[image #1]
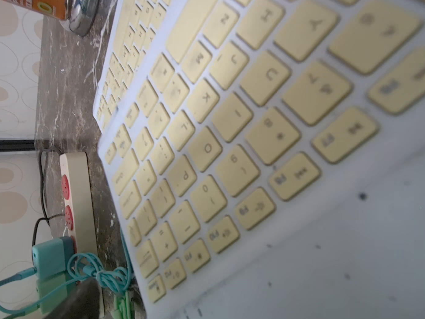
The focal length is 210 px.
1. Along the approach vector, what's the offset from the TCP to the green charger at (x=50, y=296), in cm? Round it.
Around 11 centimetres
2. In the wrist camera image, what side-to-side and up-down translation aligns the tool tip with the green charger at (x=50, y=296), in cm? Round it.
Left by 19 centimetres, down by 18 centimetres
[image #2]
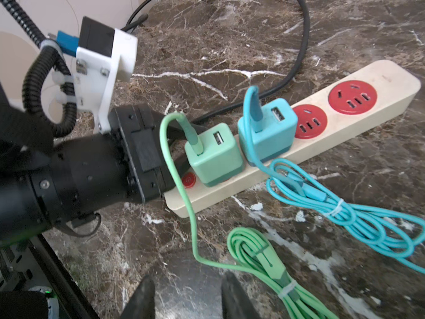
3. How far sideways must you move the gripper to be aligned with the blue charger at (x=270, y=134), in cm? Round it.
Right by 6 centimetres
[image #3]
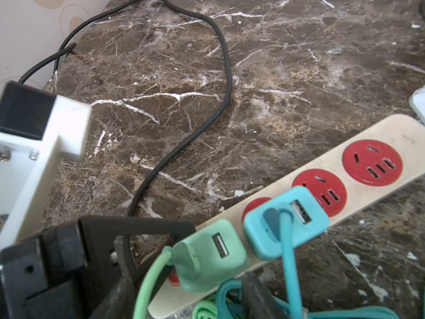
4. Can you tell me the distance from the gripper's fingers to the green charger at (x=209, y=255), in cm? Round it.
Around 4 centimetres
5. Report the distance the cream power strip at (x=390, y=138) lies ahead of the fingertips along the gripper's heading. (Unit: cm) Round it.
Around 9 centimetres
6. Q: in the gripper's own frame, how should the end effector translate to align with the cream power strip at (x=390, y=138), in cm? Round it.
Right by 15 centimetres, up by 4 centimetres
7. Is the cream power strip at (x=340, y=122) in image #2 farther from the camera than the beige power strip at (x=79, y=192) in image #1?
No
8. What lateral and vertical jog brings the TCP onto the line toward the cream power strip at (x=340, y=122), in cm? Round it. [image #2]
Right by 14 centimetres, up by 4 centimetres
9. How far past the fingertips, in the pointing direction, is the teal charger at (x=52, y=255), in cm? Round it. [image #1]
Around 14 centimetres
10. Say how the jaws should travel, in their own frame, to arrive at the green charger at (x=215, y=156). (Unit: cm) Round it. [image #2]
Right by 2 centimetres, up by 2 centimetres, forward by 9 centimetres
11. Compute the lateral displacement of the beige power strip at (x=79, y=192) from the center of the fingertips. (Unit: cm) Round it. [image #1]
Left by 17 centimetres
